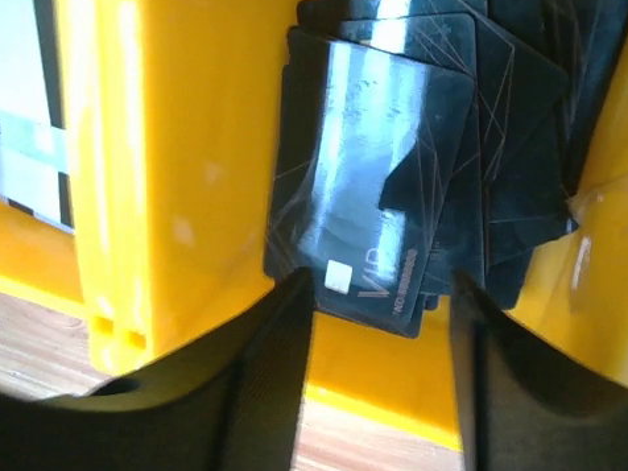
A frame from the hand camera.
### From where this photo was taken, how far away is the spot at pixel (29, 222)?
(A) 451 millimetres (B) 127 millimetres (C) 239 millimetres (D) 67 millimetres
C

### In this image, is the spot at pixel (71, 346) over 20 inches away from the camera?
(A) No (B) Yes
A

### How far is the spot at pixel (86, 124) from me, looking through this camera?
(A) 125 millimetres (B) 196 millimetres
A

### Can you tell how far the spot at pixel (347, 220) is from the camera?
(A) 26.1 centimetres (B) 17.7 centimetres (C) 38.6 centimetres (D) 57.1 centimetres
B

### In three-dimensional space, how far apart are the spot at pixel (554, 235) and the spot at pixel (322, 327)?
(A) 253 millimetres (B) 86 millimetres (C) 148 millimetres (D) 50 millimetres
B

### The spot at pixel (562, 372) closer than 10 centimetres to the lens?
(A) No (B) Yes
B

